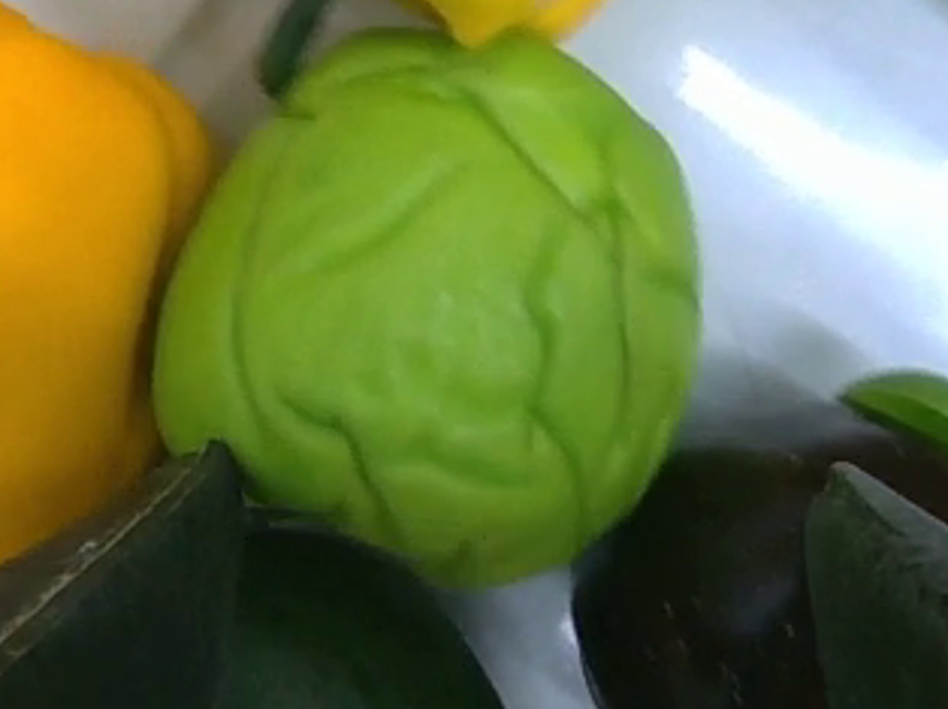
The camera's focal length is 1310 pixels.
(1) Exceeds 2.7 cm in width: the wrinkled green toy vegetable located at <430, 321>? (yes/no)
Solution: Yes.
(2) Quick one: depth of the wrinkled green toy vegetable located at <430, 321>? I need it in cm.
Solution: Approximately 13.4 cm.
